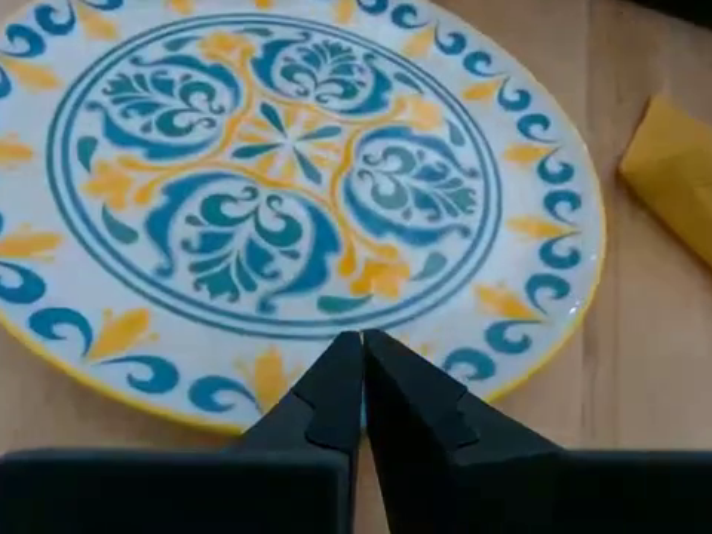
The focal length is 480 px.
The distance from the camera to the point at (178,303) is 12.1 cm.
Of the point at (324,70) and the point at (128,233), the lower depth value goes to the point at (128,233).
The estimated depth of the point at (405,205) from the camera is 16.0 cm.
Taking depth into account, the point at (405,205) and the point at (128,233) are 8.6 cm apart.
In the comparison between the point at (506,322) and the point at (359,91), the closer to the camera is the point at (506,322).
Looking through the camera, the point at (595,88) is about 24.2 cm away.
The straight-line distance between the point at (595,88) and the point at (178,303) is 22.4 cm.
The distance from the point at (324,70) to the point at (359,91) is 1.7 cm.
